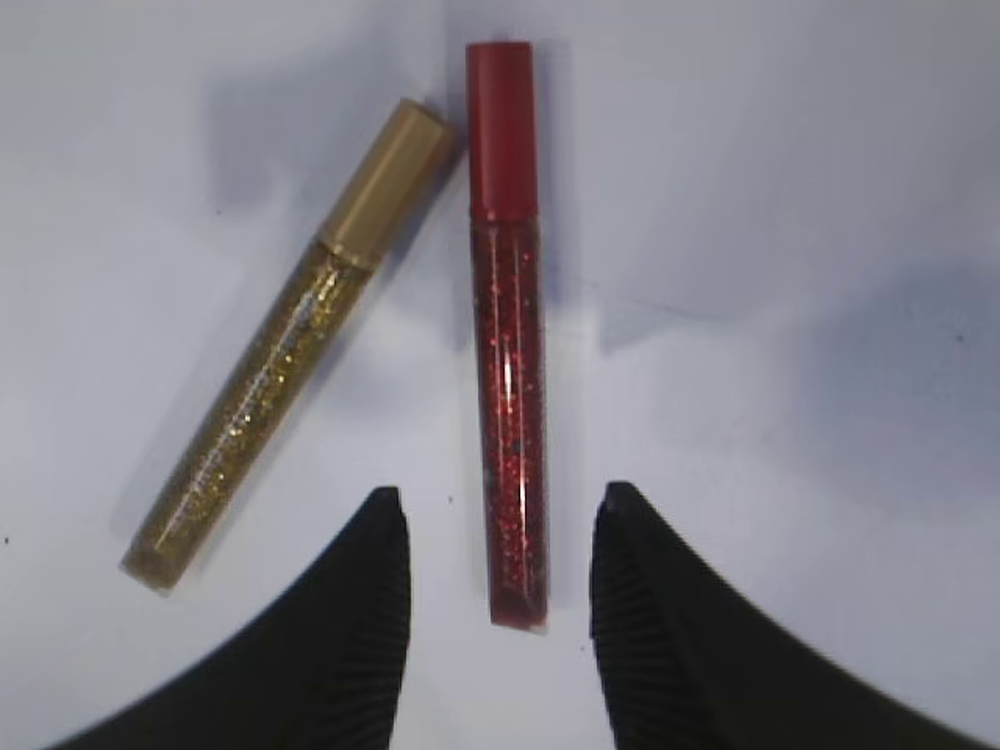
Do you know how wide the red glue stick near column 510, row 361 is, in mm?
approximately 14mm
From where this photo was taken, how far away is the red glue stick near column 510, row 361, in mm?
approximately 160mm
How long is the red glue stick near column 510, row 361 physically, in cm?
approximately 12.9cm
